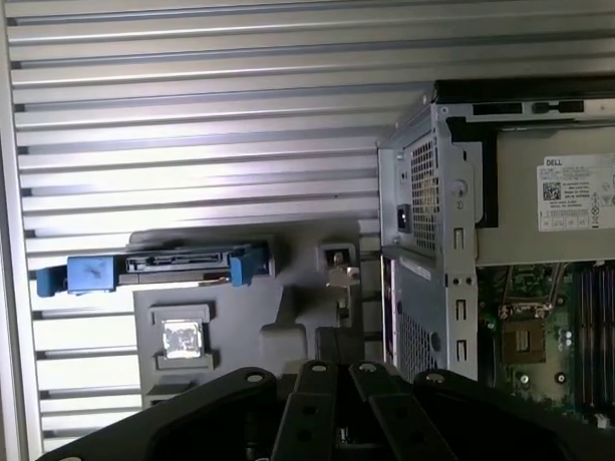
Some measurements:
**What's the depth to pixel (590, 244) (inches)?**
The range from the camera to pixel (590, 244) is 8.9 inches.

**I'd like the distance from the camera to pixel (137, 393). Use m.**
From where the picture was taken, pixel (137, 393) is about 0.382 meters away.

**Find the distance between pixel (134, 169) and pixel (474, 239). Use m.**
Measured point to point, pixel (134, 169) and pixel (474, 239) are 0.307 meters apart.

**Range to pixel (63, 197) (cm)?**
From where the picture was taken, pixel (63, 197) is about 37.4 centimeters away.

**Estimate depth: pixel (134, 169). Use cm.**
Pixel (134, 169) sits 37.3 centimeters from the camera.

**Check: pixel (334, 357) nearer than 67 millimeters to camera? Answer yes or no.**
no

